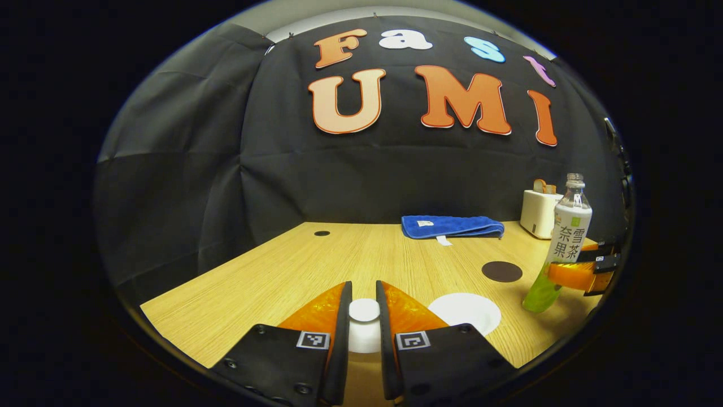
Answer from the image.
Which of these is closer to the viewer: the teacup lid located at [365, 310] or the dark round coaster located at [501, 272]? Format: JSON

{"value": "teacup lid"}

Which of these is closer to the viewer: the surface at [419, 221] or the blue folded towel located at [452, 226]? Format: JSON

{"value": "blue folded towel located at [452, 226]"}

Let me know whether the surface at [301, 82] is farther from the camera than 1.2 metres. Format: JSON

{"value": false}

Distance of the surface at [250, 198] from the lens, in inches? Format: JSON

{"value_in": 26.6}

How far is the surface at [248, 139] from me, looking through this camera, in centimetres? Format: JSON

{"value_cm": 61.4}

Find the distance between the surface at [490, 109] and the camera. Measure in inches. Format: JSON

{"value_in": 17.7}

